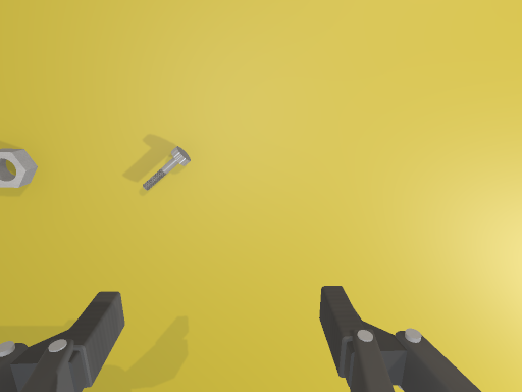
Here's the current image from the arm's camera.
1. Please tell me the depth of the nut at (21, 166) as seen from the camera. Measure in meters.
That's 0.219 meters.
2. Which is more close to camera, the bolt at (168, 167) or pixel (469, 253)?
Pretty sure it's the bolt at (168, 167).
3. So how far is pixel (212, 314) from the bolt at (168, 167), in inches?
Just about 5.6 inches.
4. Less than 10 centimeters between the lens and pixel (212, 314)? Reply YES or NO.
NO
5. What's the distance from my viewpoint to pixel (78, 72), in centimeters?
Approximately 21.5 centimeters.
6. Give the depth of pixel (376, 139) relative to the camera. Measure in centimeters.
Somewhere near 23.9 centimeters.
